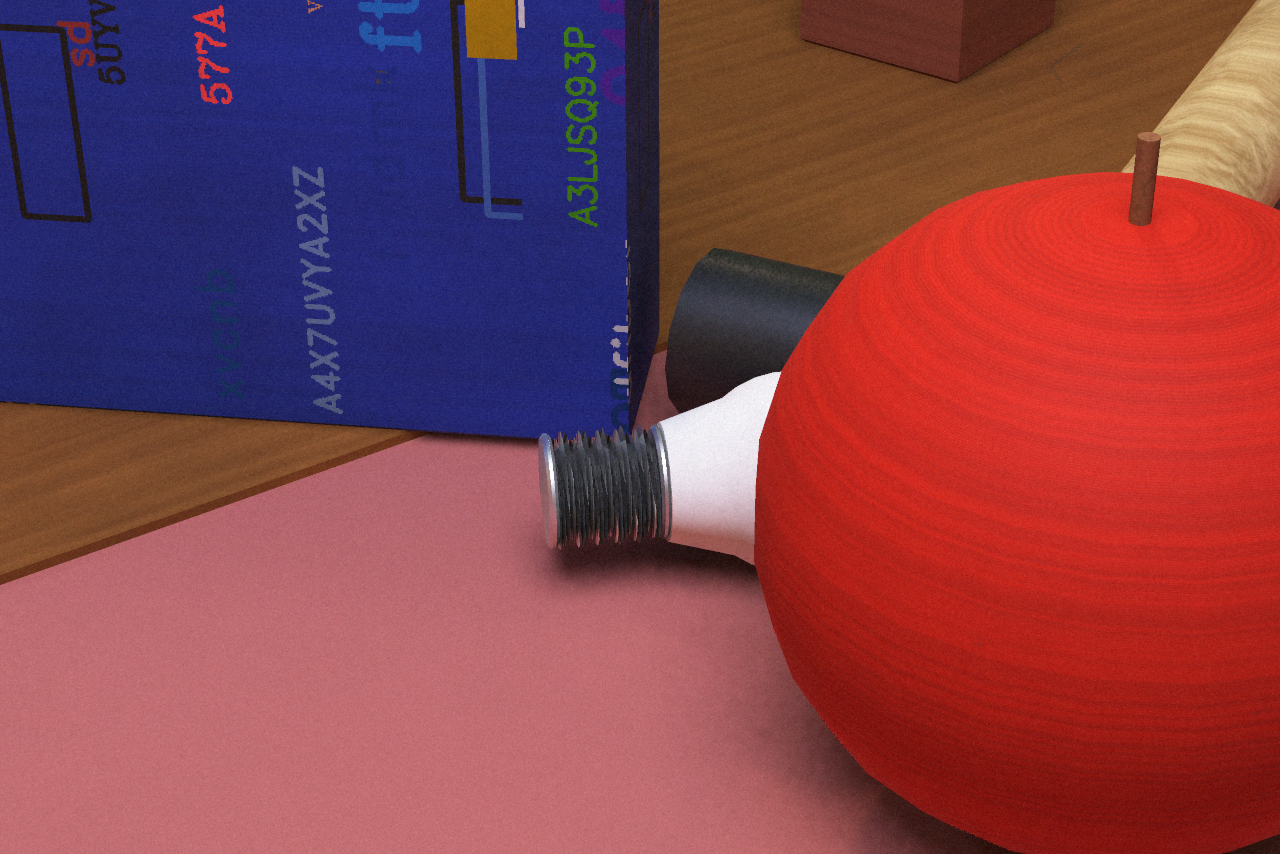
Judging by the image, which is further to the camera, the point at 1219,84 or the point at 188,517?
the point at 1219,84

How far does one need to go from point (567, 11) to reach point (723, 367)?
6.0 centimetres

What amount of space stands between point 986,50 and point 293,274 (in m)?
0.190

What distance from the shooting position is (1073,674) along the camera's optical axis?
0.812ft

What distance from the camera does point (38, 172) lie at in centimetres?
35.8

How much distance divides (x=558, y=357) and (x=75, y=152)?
78 mm

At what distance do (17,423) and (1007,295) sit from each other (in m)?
0.183

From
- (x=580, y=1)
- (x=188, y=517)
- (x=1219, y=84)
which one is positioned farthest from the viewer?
(x=1219, y=84)

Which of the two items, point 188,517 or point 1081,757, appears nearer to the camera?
point 1081,757

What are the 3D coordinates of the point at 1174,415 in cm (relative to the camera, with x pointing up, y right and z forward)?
(0.1, 5.5, 24.5)

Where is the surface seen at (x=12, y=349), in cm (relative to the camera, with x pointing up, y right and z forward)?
(1.2, -9.9, 37.5)

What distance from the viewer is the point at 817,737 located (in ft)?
1.020

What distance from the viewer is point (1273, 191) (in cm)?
41.3

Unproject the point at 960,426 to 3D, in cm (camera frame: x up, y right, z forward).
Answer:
(0.0, 3.4, 25.1)

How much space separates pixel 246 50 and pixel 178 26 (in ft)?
0.034

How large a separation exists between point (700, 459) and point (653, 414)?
0.053 meters

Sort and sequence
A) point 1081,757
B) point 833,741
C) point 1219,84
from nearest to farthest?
point 1081,757
point 833,741
point 1219,84

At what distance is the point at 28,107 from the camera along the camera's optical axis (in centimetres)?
35.3

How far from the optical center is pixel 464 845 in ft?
0.962

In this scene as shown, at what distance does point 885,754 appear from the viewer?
0.268 metres

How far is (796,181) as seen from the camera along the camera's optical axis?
450 millimetres

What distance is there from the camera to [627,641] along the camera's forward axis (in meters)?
0.329

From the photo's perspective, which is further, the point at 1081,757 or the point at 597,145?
the point at 597,145
